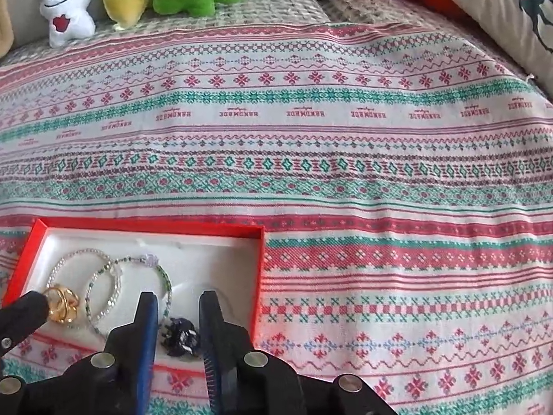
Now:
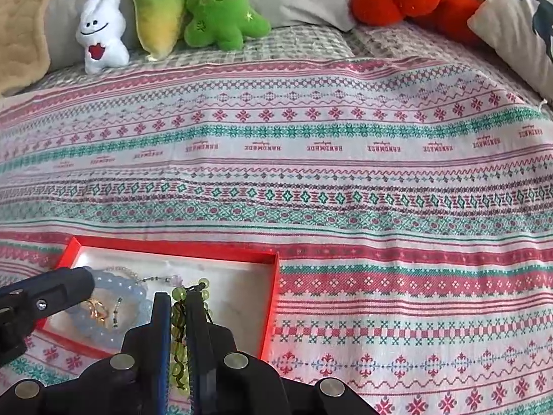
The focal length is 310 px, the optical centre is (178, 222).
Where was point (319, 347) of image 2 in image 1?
[311, 326]
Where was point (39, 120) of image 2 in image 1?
[2, 97]
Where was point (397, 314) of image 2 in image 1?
[392, 289]
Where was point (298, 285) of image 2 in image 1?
[285, 259]
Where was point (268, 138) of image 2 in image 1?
[244, 103]
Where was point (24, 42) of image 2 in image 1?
out of view
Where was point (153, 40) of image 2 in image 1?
[120, 10]
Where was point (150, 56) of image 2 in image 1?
[117, 26]
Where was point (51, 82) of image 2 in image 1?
[15, 58]
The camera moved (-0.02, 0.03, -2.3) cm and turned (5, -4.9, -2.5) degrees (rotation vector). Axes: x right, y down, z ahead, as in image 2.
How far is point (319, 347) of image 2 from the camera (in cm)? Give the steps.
In image 1: (311, 326)
Lens distortion: too large to triangulate
Depth ≈ 19.9 cm
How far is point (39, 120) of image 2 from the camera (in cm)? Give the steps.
In image 1: (2, 97)
Lens distortion: too large to triangulate
Depth ≈ 50.1 cm
